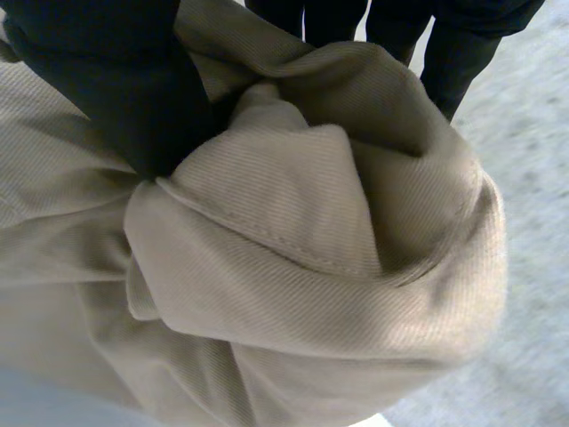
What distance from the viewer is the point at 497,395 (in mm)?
455

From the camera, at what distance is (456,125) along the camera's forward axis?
21.67 inches

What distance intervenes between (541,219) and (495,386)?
23.4 centimetres

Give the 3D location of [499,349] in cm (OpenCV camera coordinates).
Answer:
(29.2, 18.6, 46.6)

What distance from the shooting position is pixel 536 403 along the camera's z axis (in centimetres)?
43.9

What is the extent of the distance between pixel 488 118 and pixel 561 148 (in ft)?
0.34

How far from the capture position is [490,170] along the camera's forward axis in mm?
517

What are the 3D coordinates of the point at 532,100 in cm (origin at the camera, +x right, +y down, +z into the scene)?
(37.3, -16.5, 51.7)

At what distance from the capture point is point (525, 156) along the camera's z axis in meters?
0.50

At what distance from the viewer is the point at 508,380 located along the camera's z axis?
45.4 centimetres

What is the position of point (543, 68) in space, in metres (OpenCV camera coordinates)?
(0.393, -0.213, 0.520)

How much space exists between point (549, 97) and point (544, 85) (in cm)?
2.0

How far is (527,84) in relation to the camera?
1.717 ft

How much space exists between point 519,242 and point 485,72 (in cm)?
27.2

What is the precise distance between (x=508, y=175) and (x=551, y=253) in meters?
0.12

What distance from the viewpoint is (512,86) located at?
0.53 m

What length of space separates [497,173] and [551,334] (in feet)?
0.74

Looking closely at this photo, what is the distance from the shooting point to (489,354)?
18.44 inches
